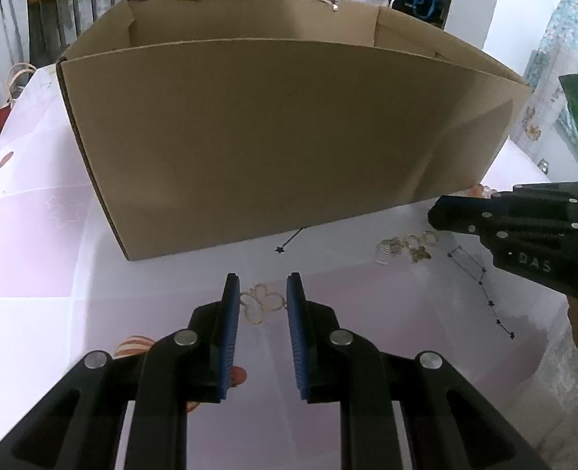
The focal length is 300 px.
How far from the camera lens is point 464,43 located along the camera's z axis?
0.200m

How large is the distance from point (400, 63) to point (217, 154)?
3.47 inches

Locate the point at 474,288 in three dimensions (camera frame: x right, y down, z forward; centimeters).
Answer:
(12.8, 3.9, 17.3)

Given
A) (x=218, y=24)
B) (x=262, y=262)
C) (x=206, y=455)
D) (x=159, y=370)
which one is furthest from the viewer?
(x=218, y=24)

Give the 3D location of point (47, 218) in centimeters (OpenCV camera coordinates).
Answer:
(-16.6, -0.8, 15.4)

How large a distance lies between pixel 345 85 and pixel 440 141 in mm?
91

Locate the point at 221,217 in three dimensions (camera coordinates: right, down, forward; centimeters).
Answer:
(-3.4, -0.9, 14.8)

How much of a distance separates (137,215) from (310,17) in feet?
0.942

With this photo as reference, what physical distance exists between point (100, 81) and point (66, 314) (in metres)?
0.121

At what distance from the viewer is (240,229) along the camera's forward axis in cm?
16.2

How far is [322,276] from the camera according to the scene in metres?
0.164

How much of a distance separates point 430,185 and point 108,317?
0.739ft

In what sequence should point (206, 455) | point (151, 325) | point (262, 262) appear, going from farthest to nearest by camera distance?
point (262, 262) → point (151, 325) → point (206, 455)

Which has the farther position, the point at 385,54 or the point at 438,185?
the point at 438,185

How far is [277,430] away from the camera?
0.110 m

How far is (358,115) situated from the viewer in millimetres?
123

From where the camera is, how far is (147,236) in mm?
138

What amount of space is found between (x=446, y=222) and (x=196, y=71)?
0.183m

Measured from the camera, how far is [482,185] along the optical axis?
236 mm

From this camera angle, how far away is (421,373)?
0.219 feet

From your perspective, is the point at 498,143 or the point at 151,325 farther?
the point at 498,143

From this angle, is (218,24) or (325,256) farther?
(218,24)

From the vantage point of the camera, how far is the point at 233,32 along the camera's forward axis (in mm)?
250
